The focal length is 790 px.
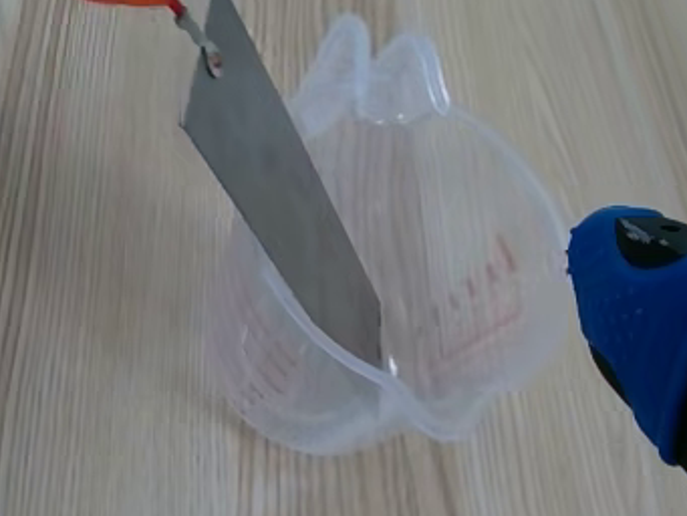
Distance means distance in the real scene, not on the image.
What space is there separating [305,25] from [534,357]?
0.21 metres

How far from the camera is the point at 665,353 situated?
0.10m

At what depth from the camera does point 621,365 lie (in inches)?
4.10

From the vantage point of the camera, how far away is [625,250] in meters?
0.10

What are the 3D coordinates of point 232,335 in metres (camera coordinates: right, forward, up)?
(-0.036, 0.259, -0.025)

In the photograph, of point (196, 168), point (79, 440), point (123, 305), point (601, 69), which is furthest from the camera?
point (601, 69)

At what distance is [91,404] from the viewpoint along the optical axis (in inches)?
9.18

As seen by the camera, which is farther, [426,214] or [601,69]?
[601,69]

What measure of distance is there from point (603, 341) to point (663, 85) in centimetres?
38.9

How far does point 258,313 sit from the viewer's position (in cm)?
26.5

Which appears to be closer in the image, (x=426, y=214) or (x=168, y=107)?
(x=426, y=214)

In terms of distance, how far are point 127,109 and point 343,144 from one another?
0.315 ft

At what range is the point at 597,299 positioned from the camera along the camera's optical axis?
10.8 cm

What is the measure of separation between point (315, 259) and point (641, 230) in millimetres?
125

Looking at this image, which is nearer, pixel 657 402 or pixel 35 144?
pixel 657 402

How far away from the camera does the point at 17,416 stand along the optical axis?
223 millimetres

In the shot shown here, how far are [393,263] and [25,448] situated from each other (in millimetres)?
134

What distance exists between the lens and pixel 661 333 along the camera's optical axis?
0.10 meters

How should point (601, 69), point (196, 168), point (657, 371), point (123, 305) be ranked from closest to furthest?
point (657, 371) → point (123, 305) → point (196, 168) → point (601, 69)

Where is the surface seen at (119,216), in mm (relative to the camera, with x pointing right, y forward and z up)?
(-76, 265, 14)

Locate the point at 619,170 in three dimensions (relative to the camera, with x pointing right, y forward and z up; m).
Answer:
(0.138, 0.395, 0.044)

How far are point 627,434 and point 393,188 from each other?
146 millimetres

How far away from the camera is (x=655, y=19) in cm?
48.1
